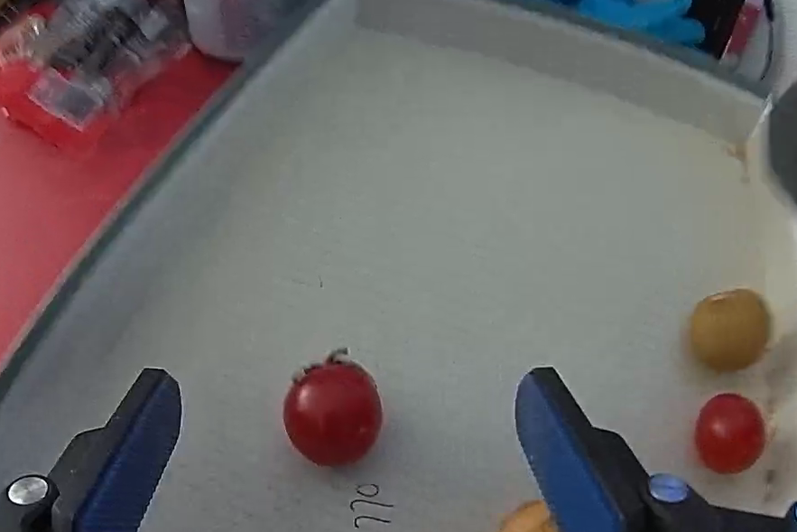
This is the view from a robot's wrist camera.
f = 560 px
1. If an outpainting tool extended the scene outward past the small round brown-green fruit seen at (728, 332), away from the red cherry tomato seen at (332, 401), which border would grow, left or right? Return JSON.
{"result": "right"}
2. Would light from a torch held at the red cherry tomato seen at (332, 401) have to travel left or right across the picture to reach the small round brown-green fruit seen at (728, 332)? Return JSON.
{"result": "right"}
